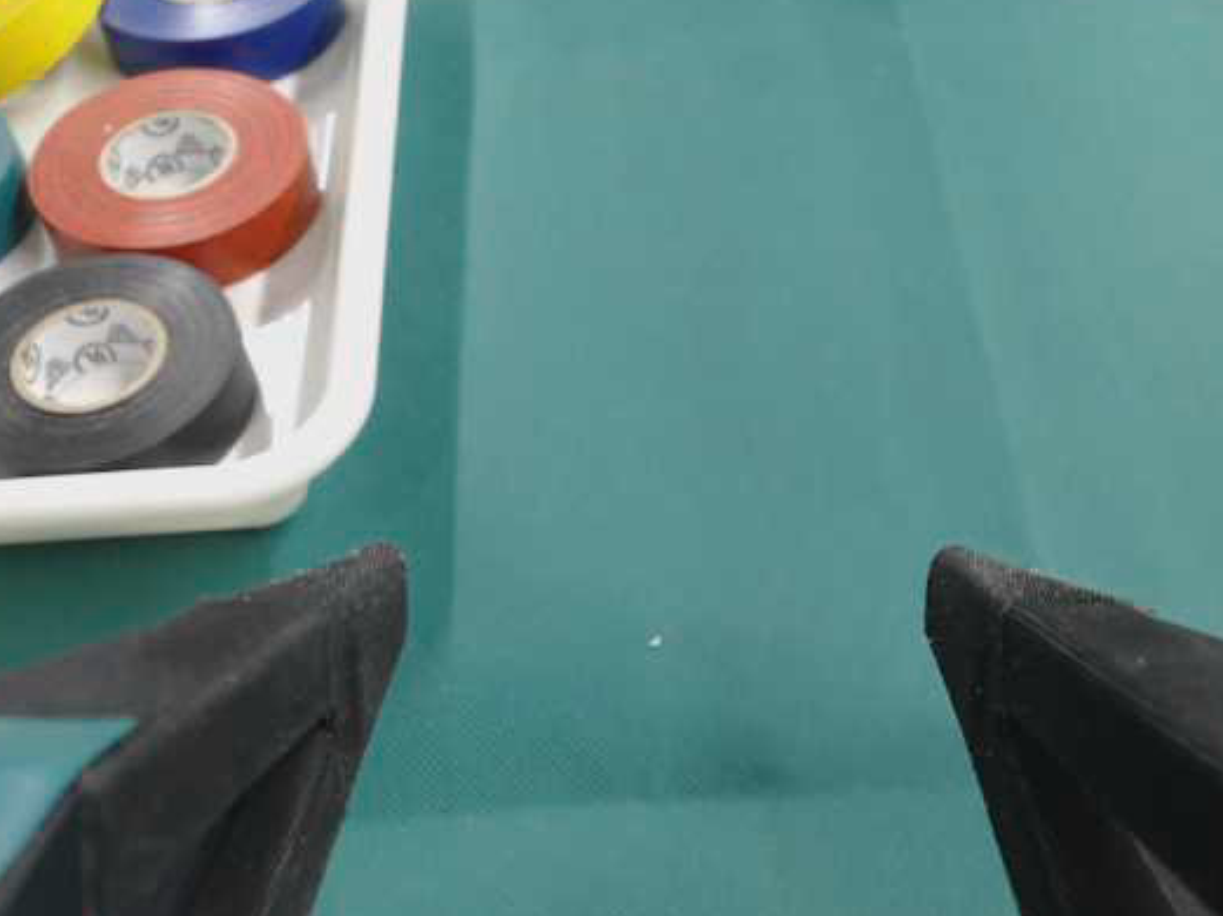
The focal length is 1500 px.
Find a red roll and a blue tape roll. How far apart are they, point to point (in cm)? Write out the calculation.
Red roll: pixel (184, 165), depth ≈ 41.9 cm
Blue tape roll: pixel (252, 19), depth ≈ 44.0 cm
Gap in the image plane ≈ 5.0 cm
Depth gap = 44.0 - 41.9 = 2.1 cm
Total distance = √(gap in the image plane² + depth gap²) = √(5.0² + 2.1²) = 5.4 cm
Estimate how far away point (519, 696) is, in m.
0.316
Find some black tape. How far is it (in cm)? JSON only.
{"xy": [85, 325], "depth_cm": 36.8}
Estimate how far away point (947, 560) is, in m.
0.157
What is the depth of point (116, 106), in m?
0.415
